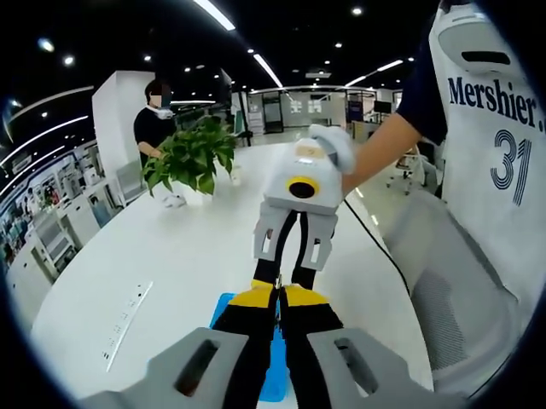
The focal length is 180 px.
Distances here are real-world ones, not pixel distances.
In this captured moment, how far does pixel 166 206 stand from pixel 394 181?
2.934 metres

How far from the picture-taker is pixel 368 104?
193.82 inches

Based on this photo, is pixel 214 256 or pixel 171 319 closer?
pixel 171 319

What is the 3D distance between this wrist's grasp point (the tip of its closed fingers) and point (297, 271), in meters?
0.049

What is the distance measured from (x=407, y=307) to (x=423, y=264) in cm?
10.8

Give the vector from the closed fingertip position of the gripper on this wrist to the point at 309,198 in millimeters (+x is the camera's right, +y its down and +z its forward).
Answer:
(27, -64, 45)

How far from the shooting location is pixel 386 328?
203 millimetres

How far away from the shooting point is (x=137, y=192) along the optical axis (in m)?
1.781

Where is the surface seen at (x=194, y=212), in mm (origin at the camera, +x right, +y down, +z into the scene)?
(-303, 30, 631)

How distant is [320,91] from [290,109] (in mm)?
1265

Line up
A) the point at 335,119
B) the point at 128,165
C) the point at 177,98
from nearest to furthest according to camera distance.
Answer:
the point at 128,165, the point at 177,98, the point at 335,119

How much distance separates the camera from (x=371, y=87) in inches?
181.31

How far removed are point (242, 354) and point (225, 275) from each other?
0.349 meters

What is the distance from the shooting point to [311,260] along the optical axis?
0.556ft

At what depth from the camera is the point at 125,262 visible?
389 millimetres

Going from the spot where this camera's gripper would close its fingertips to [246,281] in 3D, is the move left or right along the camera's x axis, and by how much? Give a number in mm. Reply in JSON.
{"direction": "left", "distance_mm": 62}

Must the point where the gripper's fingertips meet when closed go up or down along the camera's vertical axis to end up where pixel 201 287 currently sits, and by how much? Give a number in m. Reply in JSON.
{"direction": "down", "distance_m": 0.120}

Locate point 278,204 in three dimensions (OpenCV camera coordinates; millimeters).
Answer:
(3, -1, 184)

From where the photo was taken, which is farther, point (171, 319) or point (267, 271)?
point (171, 319)

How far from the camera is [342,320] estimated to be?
0.791ft

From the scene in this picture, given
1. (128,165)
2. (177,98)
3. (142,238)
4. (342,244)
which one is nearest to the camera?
(342,244)

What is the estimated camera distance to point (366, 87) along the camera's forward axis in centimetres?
467.2

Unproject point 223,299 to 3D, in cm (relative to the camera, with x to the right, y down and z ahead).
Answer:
(-8.5, 15.5, 25.5)

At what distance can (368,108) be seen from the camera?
4975 mm

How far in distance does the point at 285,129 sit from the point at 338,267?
6122 mm

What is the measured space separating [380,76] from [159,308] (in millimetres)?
6384

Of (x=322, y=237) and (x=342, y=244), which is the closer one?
(x=322, y=237)
